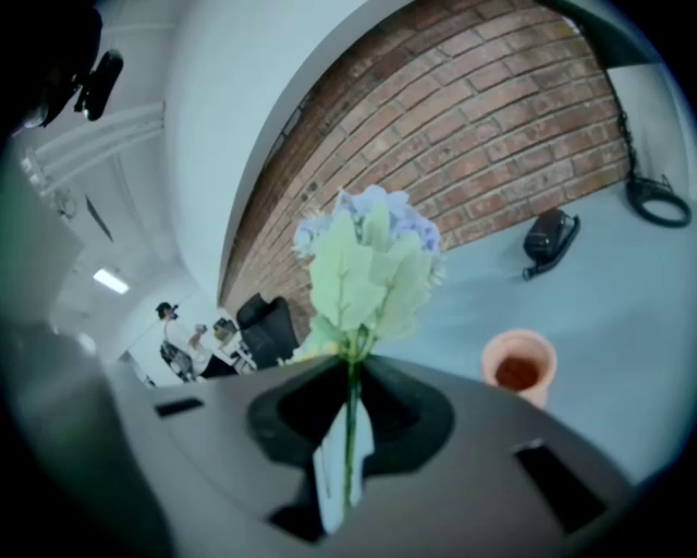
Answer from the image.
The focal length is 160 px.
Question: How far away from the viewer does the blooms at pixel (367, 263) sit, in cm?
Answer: About 10.4 cm.

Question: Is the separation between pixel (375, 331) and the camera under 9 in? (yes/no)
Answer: Yes

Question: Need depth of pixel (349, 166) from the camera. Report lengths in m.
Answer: About 0.478 m from the camera.

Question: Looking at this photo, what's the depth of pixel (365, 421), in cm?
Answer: Somewhere near 20.5 cm.

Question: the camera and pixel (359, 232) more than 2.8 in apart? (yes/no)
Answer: Yes

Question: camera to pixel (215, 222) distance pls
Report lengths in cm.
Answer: Close to 85.7 cm.

